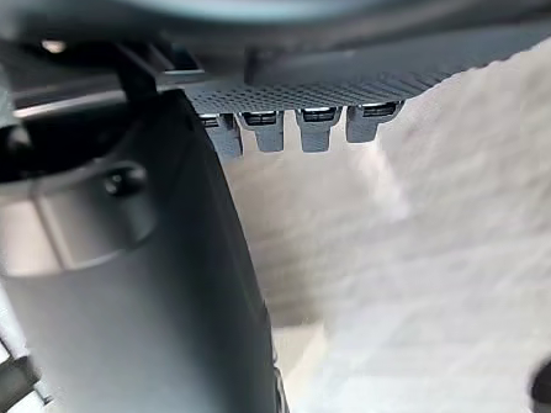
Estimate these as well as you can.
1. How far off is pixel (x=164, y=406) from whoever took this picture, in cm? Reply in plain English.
Roughly 6.0 cm.
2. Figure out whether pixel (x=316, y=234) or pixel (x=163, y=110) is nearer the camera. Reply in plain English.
Pixel (x=163, y=110) sits closer.
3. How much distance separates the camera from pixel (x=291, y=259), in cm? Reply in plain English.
The camera is 102.1 cm from pixel (x=291, y=259).
